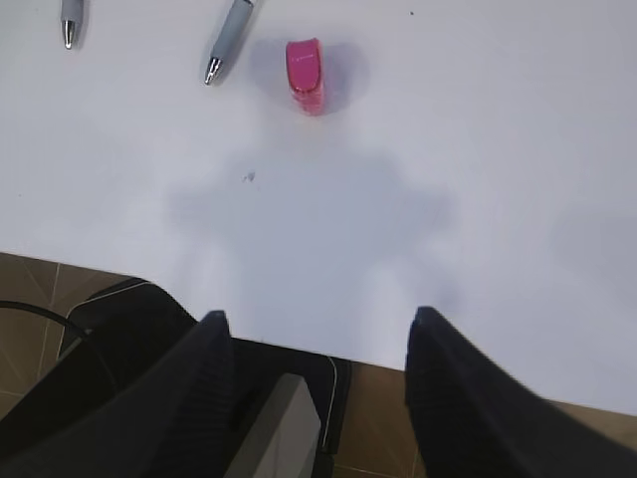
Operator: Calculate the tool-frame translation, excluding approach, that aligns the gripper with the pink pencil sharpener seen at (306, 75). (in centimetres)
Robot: Left by 0.2 centimetres; up by 3.5 centimetres.
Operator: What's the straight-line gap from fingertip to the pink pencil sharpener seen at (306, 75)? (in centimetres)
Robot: About 17.5 centimetres.
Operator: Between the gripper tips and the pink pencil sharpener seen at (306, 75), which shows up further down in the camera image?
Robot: The gripper tips.
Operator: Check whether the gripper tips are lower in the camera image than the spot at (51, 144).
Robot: Yes.
